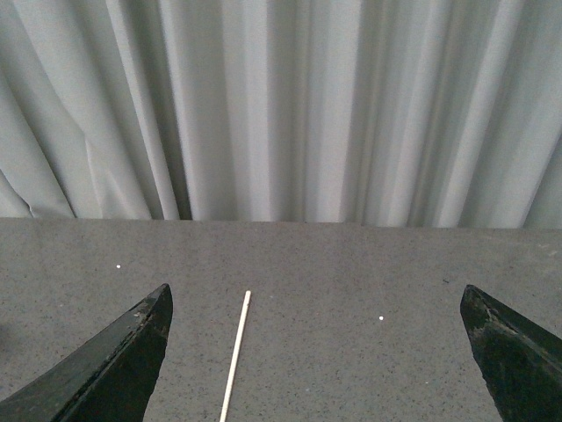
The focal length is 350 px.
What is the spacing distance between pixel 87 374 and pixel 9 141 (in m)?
0.68

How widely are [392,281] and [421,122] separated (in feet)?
0.86

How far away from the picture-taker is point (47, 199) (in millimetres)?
656

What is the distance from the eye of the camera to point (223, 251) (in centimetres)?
59.5

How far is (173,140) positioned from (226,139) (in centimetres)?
9.7

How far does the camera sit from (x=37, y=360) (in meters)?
0.41

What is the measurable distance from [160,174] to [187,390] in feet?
1.27

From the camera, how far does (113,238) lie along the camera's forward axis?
0.62 meters

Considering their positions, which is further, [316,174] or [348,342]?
[316,174]

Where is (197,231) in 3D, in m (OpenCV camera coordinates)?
(-0.155, 0.030, 0.646)

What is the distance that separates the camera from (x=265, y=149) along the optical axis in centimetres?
61.1

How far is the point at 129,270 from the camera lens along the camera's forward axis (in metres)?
0.55

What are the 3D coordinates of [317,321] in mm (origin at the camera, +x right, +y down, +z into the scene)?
(48, 140, 460)

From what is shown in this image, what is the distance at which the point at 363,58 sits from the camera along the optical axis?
0.54m

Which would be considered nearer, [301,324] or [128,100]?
[301,324]

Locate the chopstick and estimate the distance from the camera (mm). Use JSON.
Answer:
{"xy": [235, 355], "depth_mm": 413}

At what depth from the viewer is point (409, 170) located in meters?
0.62

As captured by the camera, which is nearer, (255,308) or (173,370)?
(173,370)
